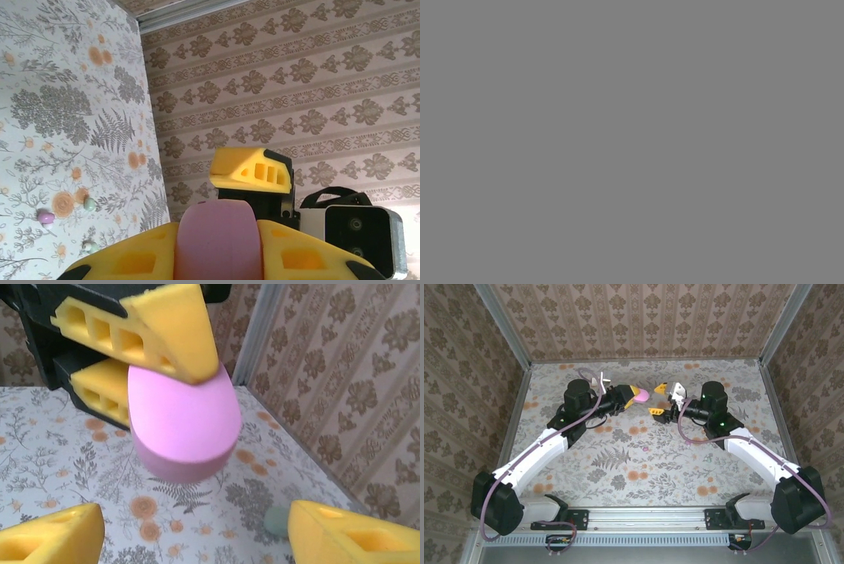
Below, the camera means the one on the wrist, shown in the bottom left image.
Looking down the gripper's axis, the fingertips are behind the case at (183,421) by 16 millimeters.
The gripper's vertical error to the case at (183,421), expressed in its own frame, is 26 millimeters up.
